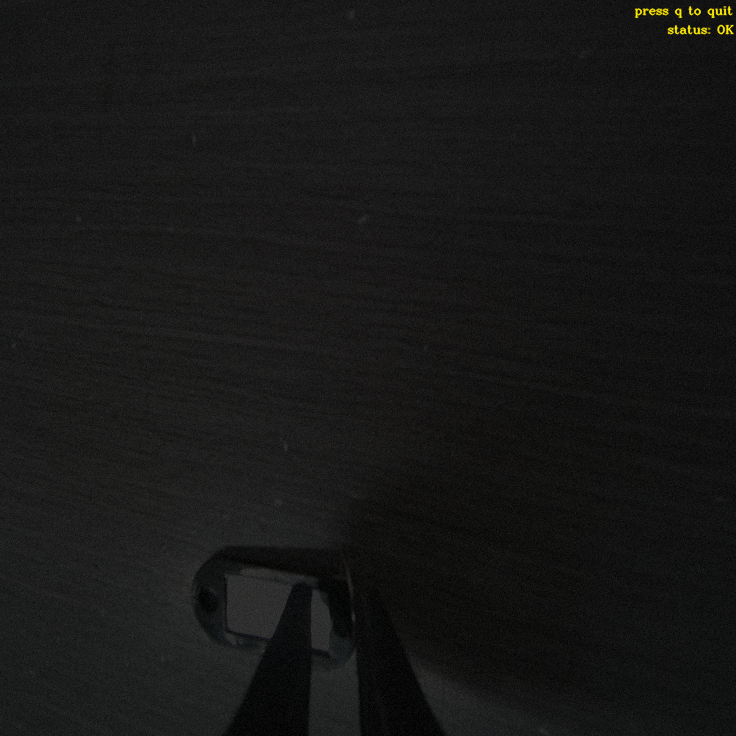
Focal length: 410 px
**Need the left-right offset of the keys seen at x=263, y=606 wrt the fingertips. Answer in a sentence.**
Centering the tool tip on the keys seen at x=263, y=606 calls for a sideways translation of 1.8 cm to the left.

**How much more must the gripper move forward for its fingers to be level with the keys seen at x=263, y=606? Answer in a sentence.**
Along where the gripper points, the separation between its tips and the keys seen at x=263, y=606 is 1.0 cm.

